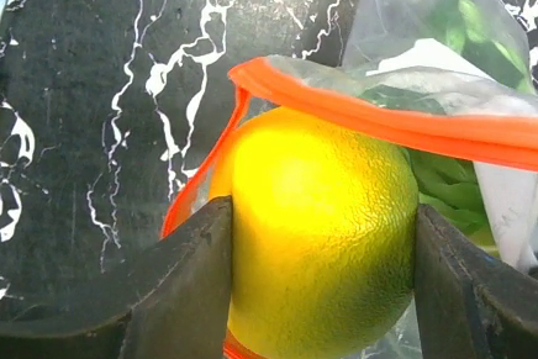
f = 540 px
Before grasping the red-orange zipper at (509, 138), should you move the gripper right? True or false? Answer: True.
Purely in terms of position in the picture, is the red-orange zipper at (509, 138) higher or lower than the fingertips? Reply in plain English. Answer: The red-orange zipper at (509, 138) is higher in the picture.
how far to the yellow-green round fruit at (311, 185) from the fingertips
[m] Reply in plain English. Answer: The distance from the fingertips to the yellow-green round fruit at (311, 185) is 0.024 m.
